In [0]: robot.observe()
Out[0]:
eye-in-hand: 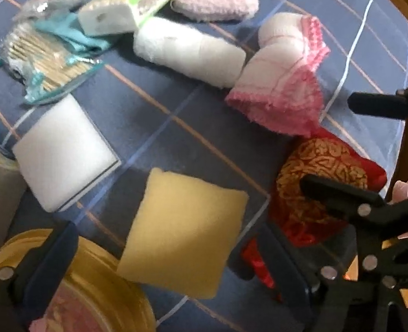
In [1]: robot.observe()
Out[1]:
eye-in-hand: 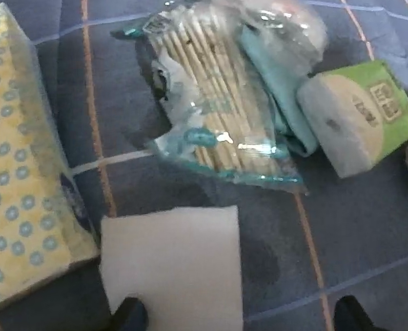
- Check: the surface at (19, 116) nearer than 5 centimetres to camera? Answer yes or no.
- No
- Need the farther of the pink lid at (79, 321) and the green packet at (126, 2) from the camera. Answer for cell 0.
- The green packet
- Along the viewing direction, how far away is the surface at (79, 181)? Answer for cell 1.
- Approximately 14.0 centimetres
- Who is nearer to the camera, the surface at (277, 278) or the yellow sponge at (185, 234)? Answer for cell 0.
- The surface at (277, 278)
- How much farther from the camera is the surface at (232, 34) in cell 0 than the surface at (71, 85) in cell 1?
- 3.6 centimetres
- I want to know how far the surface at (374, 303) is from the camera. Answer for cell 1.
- Approximately 13.8 centimetres
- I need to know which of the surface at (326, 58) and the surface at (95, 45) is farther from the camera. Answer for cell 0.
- The surface at (326, 58)
